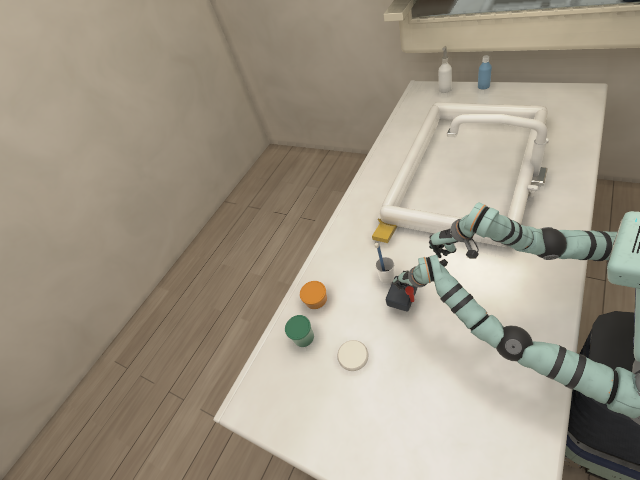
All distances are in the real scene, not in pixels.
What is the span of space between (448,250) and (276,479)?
147.2 cm

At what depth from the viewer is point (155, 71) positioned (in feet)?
8.245

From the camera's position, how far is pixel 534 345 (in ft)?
3.181

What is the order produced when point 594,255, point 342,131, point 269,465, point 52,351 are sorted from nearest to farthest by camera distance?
point 594,255 < point 269,465 < point 52,351 < point 342,131

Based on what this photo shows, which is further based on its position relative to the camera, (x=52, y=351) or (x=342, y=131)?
(x=342, y=131)

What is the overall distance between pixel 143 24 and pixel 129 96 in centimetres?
45.1

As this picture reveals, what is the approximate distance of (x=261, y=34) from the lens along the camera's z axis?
2.796 m

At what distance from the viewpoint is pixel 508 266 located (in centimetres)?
139.4

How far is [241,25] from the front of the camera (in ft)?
9.231

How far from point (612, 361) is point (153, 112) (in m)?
2.730

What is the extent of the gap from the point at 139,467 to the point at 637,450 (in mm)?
2227

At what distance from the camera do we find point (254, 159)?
3.560 meters

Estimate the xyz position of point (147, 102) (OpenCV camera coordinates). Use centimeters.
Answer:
(-112.9, -90.0, 250.8)

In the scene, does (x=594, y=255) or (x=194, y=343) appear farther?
(x=194, y=343)

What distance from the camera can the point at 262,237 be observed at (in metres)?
2.920

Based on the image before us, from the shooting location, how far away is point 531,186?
1.493m

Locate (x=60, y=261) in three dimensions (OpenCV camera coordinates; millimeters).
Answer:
(-1513, 125, 2234)

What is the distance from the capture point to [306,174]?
10.732 ft

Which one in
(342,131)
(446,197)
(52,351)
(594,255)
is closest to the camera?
(594,255)

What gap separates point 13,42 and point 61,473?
226.6 centimetres

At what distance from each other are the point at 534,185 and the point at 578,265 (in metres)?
0.347

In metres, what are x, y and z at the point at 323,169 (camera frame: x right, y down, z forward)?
(0.030, -0.599, 3.257)

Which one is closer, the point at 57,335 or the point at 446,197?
the point at 446,197
